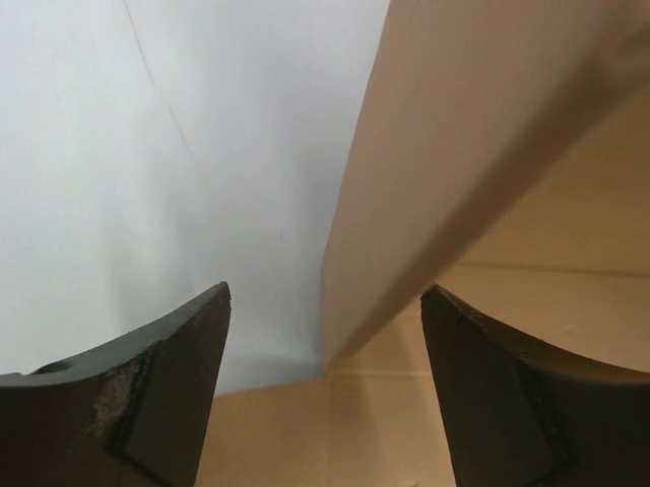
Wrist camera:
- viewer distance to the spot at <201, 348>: 11.6 centimetres
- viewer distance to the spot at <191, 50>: 24.8 centimetres
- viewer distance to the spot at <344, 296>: 14.7 centimetres
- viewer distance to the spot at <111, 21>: 24.9 centimetres
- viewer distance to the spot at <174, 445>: 9.6 centimetres
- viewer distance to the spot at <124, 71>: 23.7 centimetres
